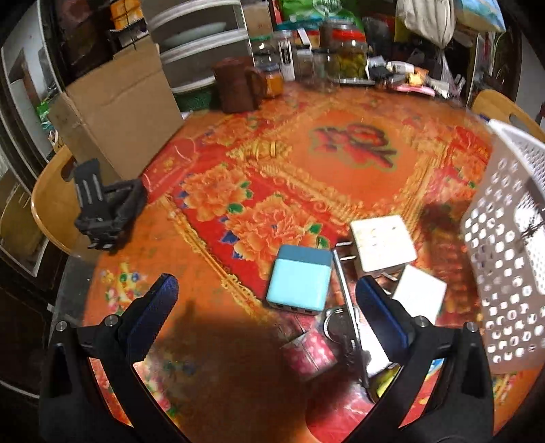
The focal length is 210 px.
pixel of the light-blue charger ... (300, 278)
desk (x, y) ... (341, 164)
